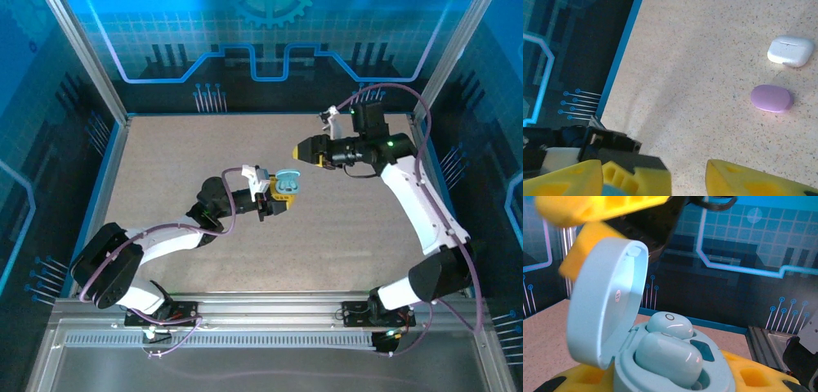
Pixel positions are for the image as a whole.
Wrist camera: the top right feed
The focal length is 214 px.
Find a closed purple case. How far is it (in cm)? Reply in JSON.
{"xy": [771, 98], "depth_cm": 32.8}
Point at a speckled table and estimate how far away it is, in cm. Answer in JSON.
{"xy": [703, 39], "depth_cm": 48.6}
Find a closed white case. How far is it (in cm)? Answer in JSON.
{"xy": [790, 51], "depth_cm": 32.2}
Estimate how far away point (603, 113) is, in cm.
78.9
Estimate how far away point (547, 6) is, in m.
0.65
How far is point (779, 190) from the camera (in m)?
0.07
